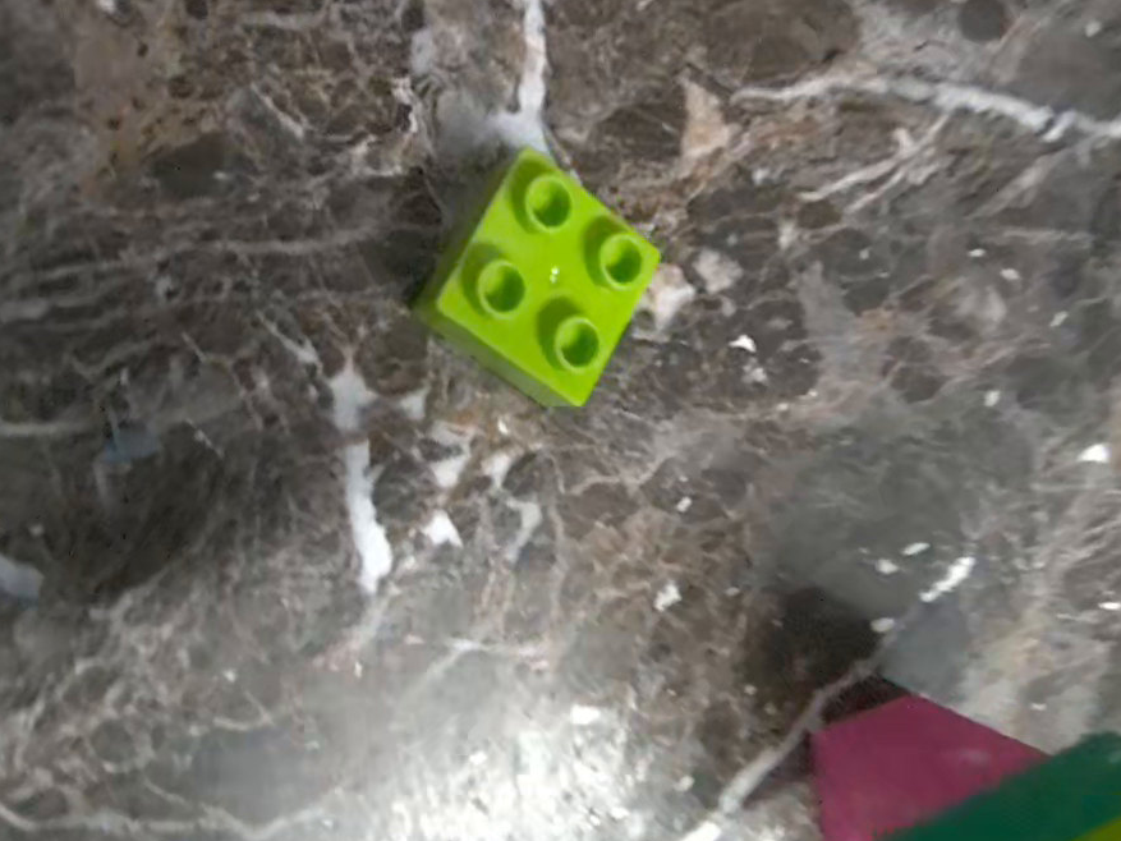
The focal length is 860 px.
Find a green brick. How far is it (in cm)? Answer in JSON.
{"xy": [534, 289], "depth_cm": 14.9}
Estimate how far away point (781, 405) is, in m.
0.19
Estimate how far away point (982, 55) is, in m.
0.21
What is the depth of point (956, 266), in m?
0.21
